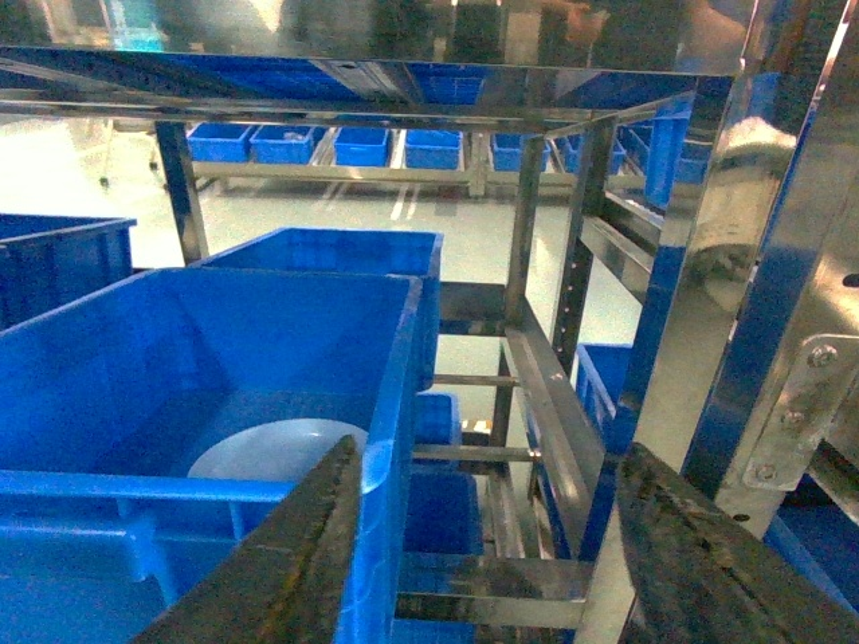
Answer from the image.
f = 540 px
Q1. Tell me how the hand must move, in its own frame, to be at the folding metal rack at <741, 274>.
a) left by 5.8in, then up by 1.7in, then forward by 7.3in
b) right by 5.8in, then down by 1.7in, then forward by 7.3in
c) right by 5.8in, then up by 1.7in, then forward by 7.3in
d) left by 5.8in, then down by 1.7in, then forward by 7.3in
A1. b

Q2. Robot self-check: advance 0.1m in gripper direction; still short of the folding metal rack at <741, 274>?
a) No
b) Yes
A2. b

